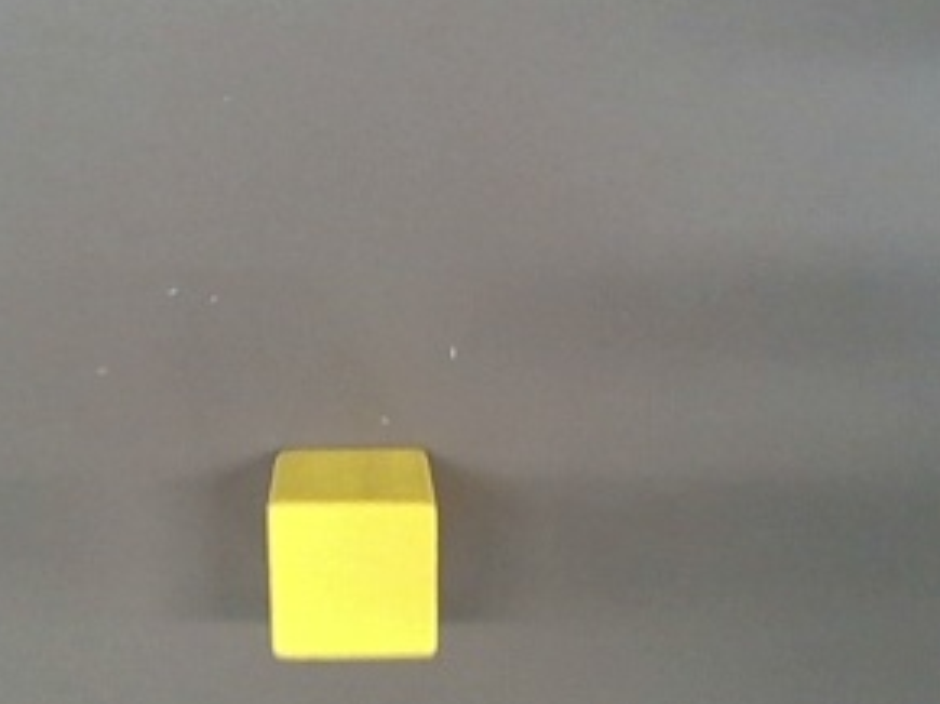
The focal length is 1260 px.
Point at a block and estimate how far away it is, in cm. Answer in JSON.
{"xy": [354, 553], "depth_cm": 36.4}
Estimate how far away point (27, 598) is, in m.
0.421
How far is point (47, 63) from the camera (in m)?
0.383
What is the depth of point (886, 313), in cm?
39.7
